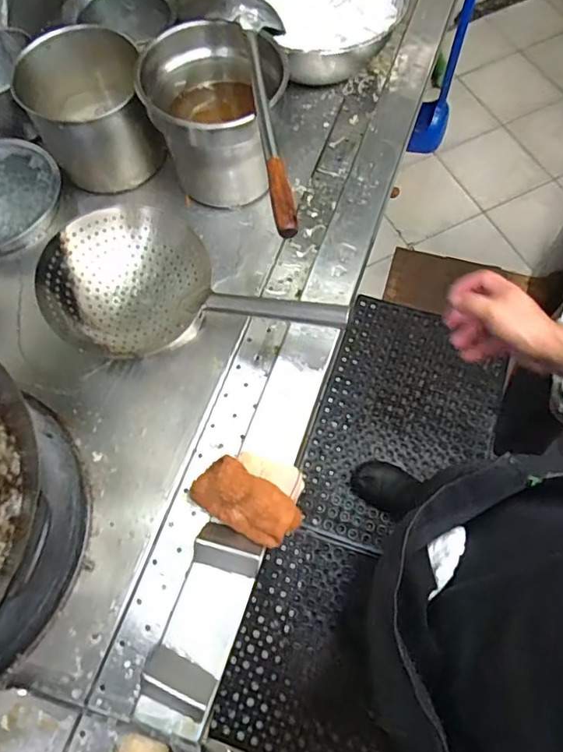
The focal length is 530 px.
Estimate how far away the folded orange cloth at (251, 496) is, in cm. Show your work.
Edge pixels: (204, 470), (291, 533)
True span ~ 13.4 cm
Apparent span = sqrt((291 - 204)**2 + (533 - 470)**2) = 107 px
Distance from the camera = focal length * true span / apparent span = 530 * 13.4 / 107 = 66.4 cm
